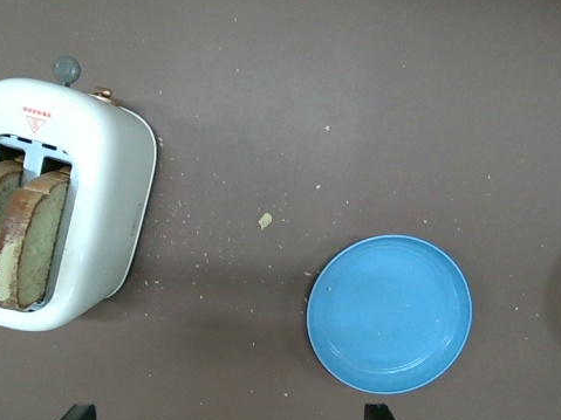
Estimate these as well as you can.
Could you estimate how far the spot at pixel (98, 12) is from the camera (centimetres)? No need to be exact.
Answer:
About 53 centimetres.
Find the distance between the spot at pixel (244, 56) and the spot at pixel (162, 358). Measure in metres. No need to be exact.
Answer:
About 0.38 metres.
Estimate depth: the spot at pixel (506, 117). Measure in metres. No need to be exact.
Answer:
About 0.55 metres.
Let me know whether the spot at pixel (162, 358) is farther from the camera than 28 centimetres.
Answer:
Yes.
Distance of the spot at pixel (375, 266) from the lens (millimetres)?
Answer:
About 552 millimetres.
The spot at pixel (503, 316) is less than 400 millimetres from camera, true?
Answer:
No.
